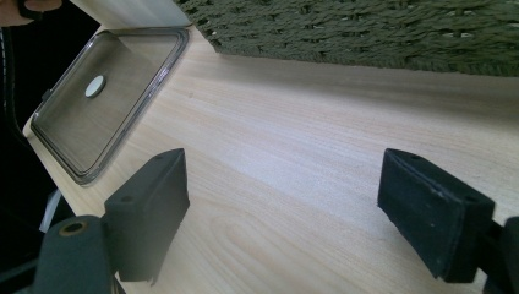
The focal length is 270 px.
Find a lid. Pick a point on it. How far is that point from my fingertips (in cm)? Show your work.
Where the fingertips would meet: at (280, 161), depth ~ 11.2 cm
Lid: at (103, 91), depth ~ 35.5 cm
Ahead = object depth - fingertip depth = 35.5 - 11.2 = 24.3 cm
Right of the fingertips ~ -21.8 cm
Down from the fingertips ~ -8.0 cm
Distance = sqrt(ahead**2 + right**2 + down**2) = sqrt(24.3**2 + (-21.8)**2 + (-8.0)**2) = 33.6 cm
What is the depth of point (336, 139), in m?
0.151
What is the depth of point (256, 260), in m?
0.143
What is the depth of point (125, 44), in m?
0.391
